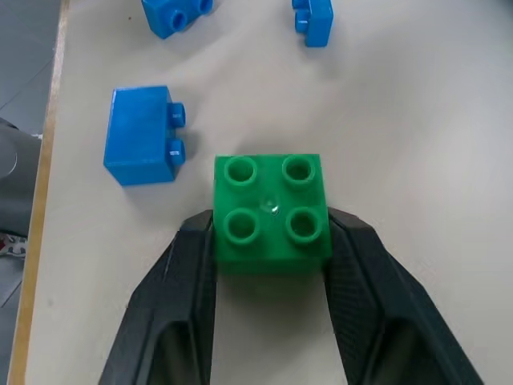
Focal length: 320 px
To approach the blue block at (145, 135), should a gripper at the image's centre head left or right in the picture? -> Left
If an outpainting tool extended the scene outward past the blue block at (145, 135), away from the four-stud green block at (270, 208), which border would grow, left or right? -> Left
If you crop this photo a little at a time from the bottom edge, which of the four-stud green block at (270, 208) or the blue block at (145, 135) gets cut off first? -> The four-stud green block
